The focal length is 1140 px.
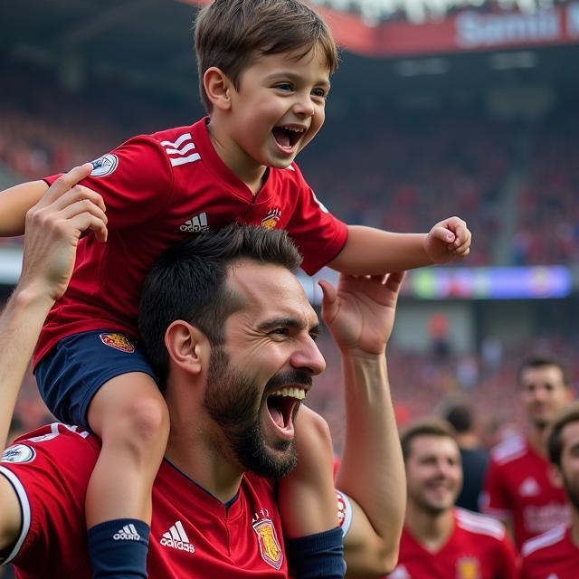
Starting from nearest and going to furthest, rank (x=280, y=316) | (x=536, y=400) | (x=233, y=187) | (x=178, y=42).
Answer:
(x=280, y=316) < (x=233, y=187) < (x=536, y=400) < (x=178, y=42)

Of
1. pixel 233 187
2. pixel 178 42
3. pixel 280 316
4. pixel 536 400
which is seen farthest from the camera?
pixel 178 42

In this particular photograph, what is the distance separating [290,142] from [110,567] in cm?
120

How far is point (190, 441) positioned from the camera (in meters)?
2.47

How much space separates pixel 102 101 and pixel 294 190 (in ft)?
90.0

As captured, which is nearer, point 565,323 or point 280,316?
point 280,316

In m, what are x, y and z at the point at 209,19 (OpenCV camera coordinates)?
(-0.21, -0.71, 3.00)

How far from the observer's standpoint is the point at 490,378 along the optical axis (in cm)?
2826

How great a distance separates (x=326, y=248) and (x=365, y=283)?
16cm

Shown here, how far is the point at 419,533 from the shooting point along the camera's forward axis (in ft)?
18.0

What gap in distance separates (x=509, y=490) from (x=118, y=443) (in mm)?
5464

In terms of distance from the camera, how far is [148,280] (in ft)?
8.61

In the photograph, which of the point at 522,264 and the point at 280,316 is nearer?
the point at 280,316

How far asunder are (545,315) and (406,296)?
12.0 ft

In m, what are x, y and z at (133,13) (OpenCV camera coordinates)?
(-3.65, -6.47, 26.59)

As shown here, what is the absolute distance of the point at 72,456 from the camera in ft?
7.83

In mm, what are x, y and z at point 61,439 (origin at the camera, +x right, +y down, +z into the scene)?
(-495, 326, 2443)

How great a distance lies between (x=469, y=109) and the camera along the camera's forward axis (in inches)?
1352

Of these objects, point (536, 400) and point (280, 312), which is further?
point (536, 400)

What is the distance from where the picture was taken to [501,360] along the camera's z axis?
2913 centimetres

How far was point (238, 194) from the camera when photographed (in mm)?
2862

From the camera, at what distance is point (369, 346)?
2.91 metres

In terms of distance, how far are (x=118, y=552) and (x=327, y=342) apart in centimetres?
2591
